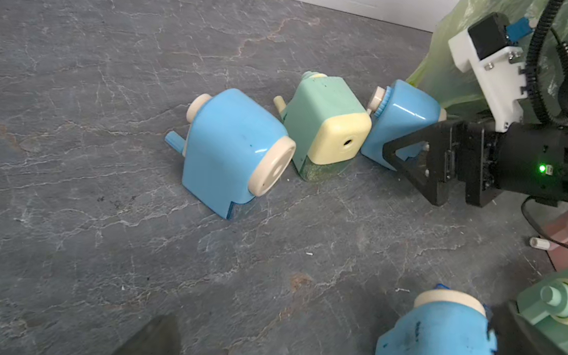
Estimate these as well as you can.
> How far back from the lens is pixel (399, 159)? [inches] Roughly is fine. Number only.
13
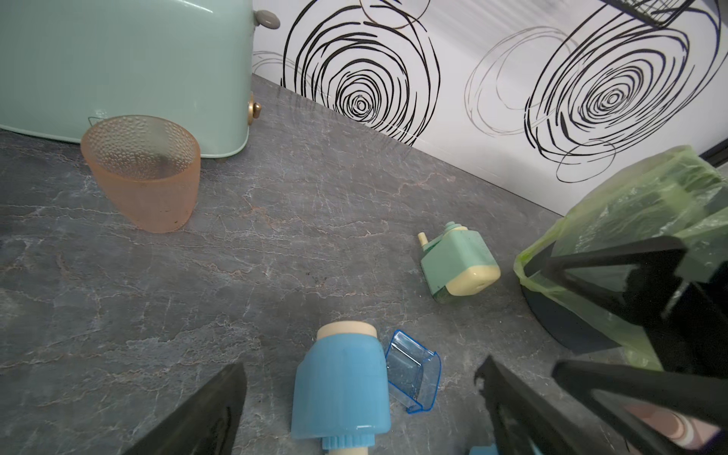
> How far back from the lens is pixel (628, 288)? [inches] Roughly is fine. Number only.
8
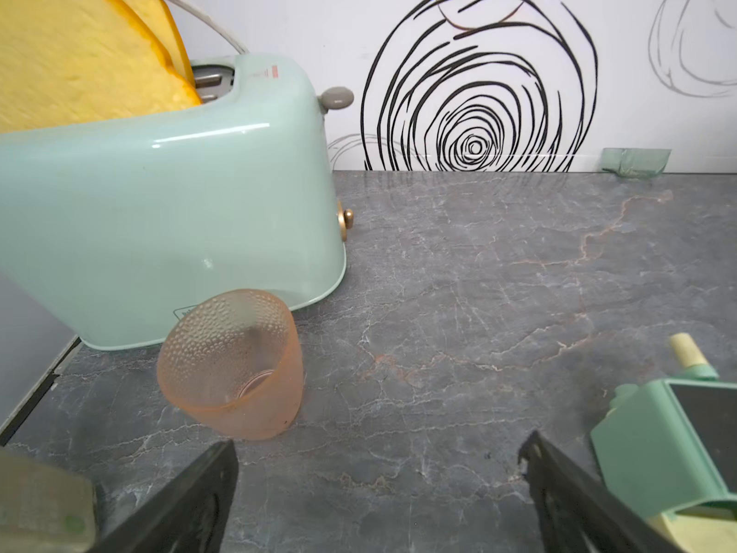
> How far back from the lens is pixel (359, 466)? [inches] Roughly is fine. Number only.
8
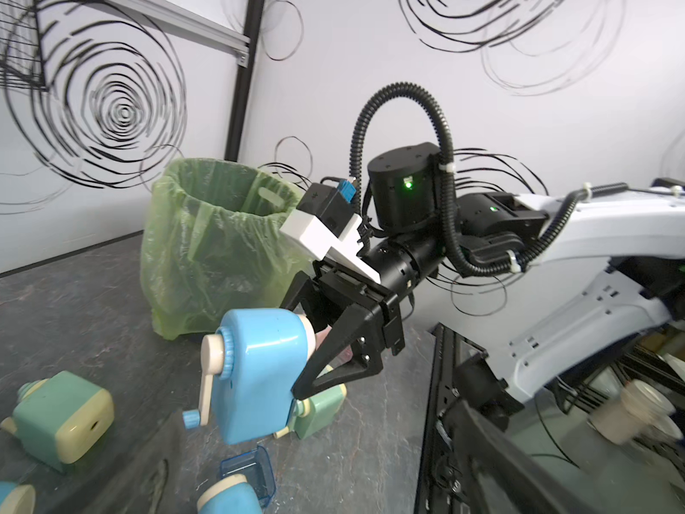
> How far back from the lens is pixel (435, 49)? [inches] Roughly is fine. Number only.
24
